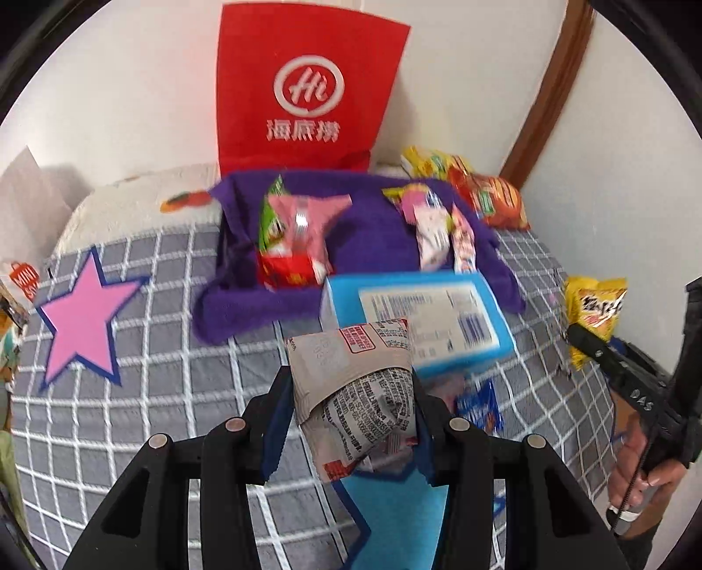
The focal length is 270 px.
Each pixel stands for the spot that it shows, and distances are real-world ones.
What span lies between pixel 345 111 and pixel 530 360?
39.1cm

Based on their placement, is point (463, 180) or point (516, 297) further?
point (463, 180)

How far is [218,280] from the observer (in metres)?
0.19

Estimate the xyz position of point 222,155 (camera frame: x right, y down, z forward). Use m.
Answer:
(-0.166, -0.199, 0.293)

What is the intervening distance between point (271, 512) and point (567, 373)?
378mm

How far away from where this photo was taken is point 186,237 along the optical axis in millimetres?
265

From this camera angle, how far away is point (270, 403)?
3.43 inches

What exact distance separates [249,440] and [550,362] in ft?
1.18

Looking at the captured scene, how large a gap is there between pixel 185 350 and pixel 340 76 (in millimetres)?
343

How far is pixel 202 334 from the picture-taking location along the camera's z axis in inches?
7.81

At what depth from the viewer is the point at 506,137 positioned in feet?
1.66

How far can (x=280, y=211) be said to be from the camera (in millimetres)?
240

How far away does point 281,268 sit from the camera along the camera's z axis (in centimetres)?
21.0

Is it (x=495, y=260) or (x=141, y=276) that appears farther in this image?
(x=495, y=260)

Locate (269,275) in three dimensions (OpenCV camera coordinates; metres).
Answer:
(-0.063, -0.024, 0.214)

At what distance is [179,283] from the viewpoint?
9.13 inches

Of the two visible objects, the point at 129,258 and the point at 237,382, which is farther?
the point at 129,258
